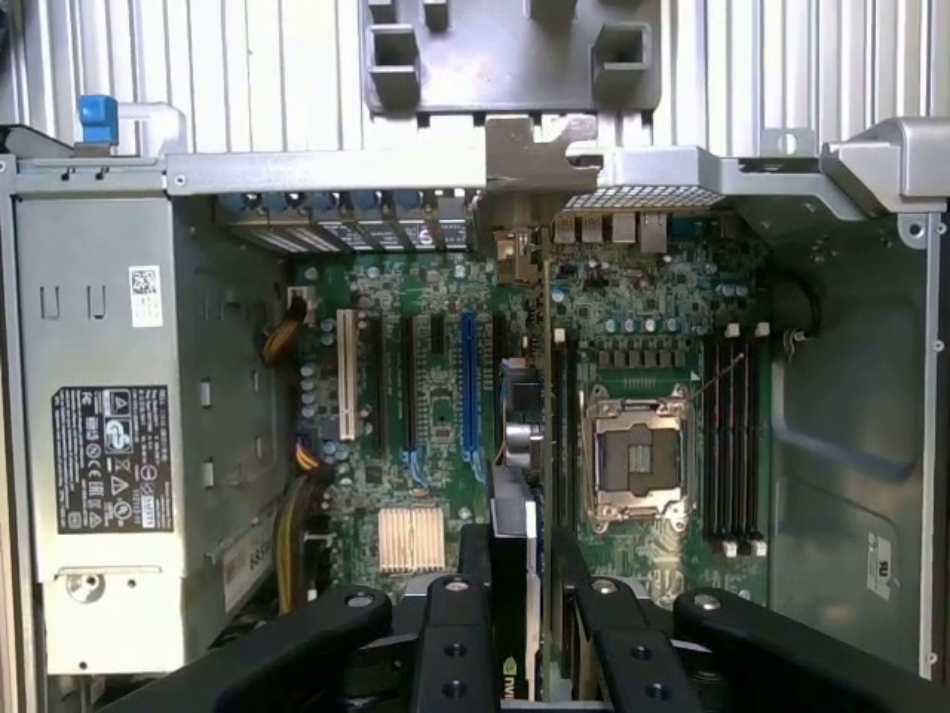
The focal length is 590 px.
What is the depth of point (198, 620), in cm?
27.3
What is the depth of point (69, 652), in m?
0.259
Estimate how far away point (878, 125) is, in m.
0.260
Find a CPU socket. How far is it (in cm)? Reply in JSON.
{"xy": [639, 446], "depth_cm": 39.9}
